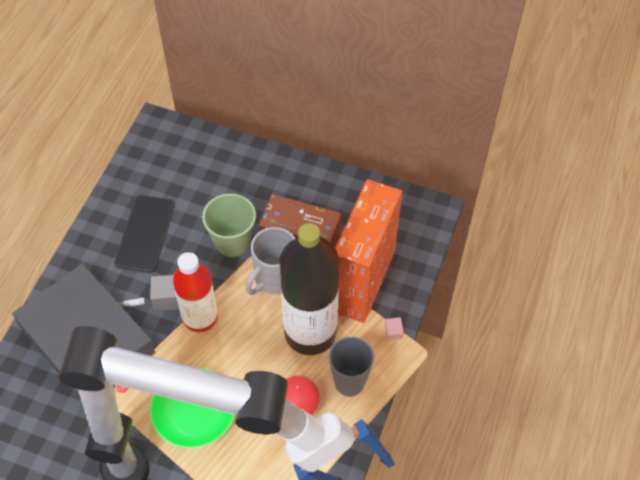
The real width of the phone is roughly 0.07 m.
Seen from the camera, the block near (394,329) lies at a depth of 1.62 m.
Checking the phone against the box near (367,248), the one with less depth is the box.
